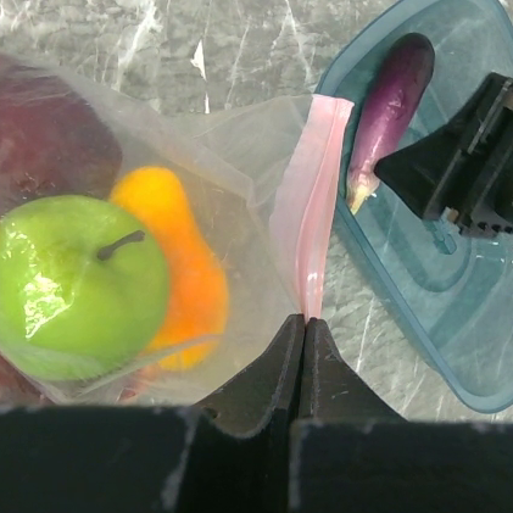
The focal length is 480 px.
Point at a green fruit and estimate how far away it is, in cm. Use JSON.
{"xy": [68, 283], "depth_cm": 19.3}
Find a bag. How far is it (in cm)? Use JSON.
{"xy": [130, 249], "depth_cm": 21.8}
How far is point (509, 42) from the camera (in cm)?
53.1
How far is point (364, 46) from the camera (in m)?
0.422
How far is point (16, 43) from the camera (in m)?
0.284
